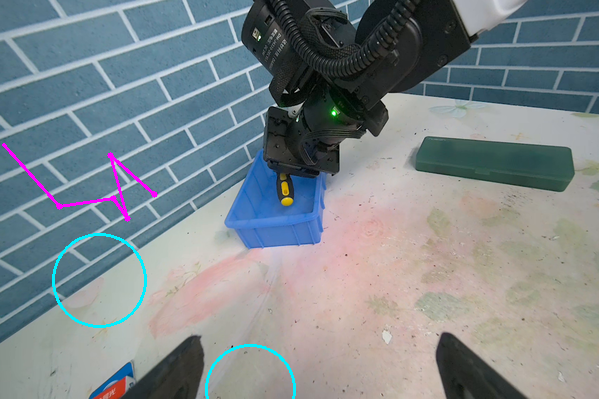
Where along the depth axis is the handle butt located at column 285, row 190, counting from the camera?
333 mm.

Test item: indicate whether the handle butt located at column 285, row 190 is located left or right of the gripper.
Left.

